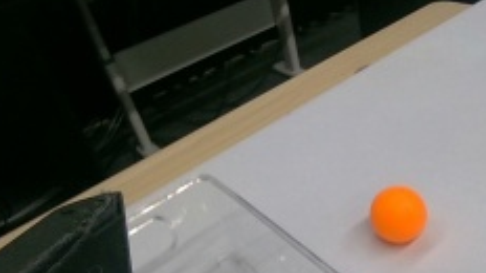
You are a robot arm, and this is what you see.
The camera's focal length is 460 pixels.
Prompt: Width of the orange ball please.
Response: 4.2 cm

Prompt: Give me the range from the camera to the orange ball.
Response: 31.4 cm

